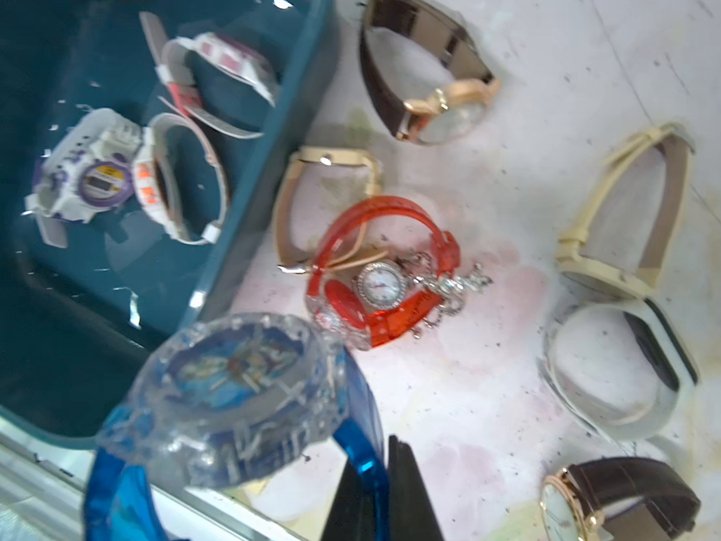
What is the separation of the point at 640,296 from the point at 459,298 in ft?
0.261

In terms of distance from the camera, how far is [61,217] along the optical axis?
0.199 meters

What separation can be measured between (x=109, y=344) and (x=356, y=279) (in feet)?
0.496

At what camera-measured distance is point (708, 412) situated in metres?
0.181

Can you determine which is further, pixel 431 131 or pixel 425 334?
pixel 425 334

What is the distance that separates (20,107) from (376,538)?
0.257 meters

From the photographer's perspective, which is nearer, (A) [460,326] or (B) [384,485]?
(B) [384,485]

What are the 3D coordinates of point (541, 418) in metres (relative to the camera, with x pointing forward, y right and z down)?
(0.195, 0.098, 0.074)

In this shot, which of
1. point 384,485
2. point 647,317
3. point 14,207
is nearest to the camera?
point 384,485

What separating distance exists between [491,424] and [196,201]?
202 millimetres

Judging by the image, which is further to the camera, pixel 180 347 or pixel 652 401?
pixel 652 401

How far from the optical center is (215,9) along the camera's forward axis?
0.194m

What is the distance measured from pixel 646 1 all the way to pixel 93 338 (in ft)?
1.101

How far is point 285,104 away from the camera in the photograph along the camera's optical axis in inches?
5.22

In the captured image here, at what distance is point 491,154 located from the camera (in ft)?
0.603

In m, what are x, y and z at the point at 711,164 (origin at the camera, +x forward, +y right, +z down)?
(0.168, 0.170, -0.048)

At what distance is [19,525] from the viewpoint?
25.4 centimetres

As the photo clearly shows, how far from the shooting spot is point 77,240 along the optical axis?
0.224m

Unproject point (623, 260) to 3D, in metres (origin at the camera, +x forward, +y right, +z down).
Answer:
(0.179, 0.134, -0.005)

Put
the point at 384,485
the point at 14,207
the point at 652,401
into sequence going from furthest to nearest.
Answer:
the point at 14,207, the point at 652,401, the point at 384,485

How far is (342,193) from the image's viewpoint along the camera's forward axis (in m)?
0.199

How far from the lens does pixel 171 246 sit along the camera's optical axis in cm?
21.4

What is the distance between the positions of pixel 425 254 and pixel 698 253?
0.442ft
